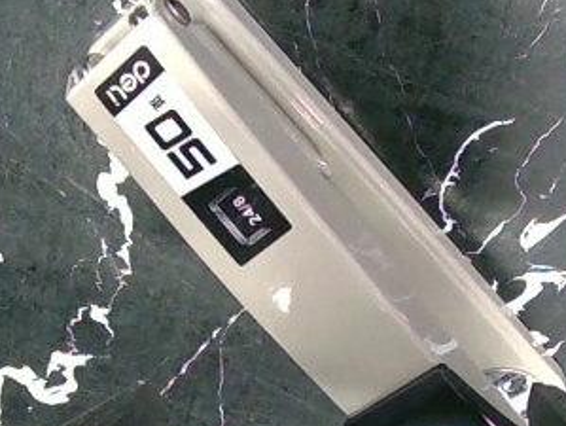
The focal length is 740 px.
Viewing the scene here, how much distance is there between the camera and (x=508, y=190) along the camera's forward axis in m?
0.173

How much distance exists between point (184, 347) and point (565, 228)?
0.104 m

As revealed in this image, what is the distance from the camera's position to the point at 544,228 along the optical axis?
0.177 metres

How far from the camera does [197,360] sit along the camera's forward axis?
0.203 meters

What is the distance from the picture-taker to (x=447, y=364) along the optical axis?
138mm

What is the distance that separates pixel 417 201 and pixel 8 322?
4.42 inches

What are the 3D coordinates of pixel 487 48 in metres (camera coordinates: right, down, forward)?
(0.044, -0.035, 0.159)

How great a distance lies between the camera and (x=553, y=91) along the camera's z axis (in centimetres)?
16.2

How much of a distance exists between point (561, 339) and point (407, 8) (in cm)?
9.6

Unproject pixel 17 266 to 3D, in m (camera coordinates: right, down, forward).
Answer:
(-0.066, 0.014, 0.193)

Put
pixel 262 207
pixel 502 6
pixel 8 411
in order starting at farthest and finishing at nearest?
1. pixel 8 411
2. pixel 502 6
3. pixel 262 207

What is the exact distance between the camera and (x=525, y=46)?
158mm

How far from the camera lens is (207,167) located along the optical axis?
13.4 centimetres

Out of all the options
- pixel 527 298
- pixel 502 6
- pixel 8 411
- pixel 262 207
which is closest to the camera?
pixel 262 207

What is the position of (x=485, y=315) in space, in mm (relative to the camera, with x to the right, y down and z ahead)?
(49, 25, 174)

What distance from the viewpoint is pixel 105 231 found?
0.187m

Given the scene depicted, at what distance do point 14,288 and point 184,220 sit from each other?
80mm

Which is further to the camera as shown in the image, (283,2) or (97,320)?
(97,320)

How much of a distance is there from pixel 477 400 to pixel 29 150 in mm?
115

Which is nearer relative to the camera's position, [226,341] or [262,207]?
[262,207]

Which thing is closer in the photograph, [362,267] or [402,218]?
[362,267]

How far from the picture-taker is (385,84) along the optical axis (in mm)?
165
